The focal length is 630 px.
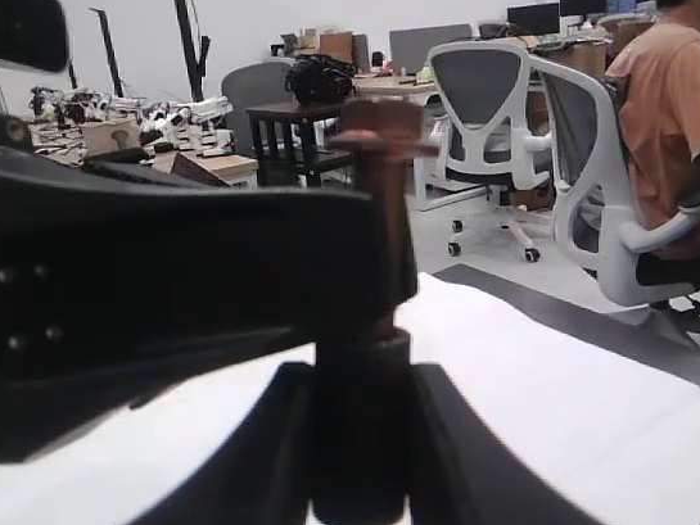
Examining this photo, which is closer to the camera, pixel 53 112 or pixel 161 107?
pixel 161 107

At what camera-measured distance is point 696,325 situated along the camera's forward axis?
1.867m

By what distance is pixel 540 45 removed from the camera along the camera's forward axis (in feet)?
11.084

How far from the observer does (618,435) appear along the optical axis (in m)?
0.529

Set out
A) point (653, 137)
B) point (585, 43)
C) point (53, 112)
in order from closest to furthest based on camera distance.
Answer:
point (653, 137) → point (585, 43) → point (53, 112)

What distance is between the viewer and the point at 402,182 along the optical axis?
114 millimetres

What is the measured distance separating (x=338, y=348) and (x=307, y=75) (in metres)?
2.229

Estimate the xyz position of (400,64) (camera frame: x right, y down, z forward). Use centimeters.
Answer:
(36.8, -145.6, 458.2)

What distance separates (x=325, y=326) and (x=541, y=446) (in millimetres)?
469

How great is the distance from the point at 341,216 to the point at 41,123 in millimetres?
4277

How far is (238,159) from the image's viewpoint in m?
1.937

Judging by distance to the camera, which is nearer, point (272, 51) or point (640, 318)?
point (640, 318)

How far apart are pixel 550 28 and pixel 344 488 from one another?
6638 millimetres

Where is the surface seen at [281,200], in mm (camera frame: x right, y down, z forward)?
(-12, -11, 110)

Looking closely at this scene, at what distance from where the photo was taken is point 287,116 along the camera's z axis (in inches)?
84.18

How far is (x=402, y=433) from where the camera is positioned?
11.0 centimetres

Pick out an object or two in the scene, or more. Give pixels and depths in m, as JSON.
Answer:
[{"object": "bolt", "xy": [387, 185], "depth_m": 0.111}]

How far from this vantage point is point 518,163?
9.138 ft
